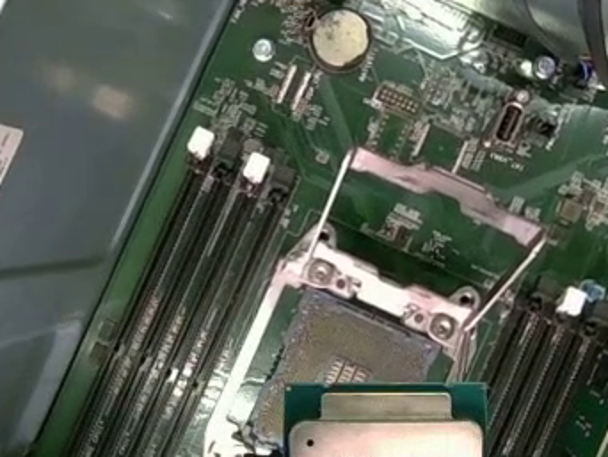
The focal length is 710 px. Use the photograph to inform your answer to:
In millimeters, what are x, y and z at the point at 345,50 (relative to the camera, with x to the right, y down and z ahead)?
(15, -63, 246)

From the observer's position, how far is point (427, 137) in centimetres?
24.9

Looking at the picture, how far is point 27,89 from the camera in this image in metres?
0.146

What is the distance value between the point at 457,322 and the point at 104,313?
0.125m

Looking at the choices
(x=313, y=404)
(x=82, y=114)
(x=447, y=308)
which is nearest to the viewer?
(x=313, y=404)

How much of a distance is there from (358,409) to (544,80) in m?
0.151

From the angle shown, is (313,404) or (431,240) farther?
(431,240)

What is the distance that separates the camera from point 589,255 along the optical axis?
24.6cm

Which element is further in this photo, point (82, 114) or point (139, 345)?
point (139, 345)

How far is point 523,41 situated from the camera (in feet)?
0.807

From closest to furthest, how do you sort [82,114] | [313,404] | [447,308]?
[313,404]
[82,114]
[447,308]

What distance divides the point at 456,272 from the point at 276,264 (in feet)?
0.209

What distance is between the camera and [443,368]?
24.8cm

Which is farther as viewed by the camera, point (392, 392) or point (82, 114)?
point (82, 114)

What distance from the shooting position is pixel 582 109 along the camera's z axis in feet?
0.807

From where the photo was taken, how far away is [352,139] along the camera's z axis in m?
0.250

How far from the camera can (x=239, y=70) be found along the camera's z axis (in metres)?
0.253

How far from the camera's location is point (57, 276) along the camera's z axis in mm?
214

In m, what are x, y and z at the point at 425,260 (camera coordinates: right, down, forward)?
(0.043, 0.011, 0.248)

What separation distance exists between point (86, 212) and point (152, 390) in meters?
0.076

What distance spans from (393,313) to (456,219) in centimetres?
4.0

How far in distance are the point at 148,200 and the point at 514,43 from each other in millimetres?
143

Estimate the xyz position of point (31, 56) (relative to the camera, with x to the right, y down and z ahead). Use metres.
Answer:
(-0.054, -0.034, 0.141)
